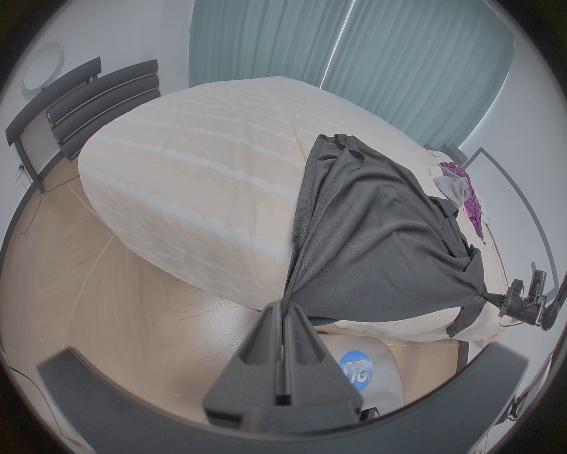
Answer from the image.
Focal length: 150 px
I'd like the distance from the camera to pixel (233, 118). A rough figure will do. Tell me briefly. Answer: About 270 millimeters from the camera.
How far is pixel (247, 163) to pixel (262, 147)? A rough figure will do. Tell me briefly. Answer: roughly 53 millimeters
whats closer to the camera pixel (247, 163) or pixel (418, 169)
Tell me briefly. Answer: Pretty sure it's pixel (247, 163).
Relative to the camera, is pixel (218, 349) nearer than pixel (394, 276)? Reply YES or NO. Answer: NO
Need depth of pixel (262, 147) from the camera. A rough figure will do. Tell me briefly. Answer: Approximately 233 millimeters.
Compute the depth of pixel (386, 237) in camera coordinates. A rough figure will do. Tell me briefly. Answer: 186 millimeters from the camera.
